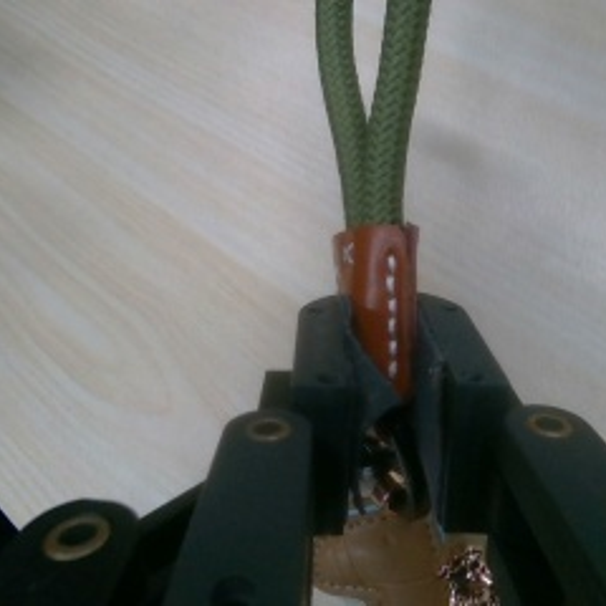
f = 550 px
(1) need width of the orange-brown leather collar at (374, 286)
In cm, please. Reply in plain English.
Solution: In reality, the orange-brown leather collar at (374, 286) is 1.0 centimetres wide.
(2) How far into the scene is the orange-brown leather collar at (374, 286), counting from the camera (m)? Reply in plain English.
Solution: Seen from the camera, the orange-brown leather collar at (374, 286) lies at a depth of 0.089 metres.
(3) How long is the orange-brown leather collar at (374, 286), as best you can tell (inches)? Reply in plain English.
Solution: The physical length of the orange-brown leather collar at (374, 286) comes to roughly 0.9 inches.
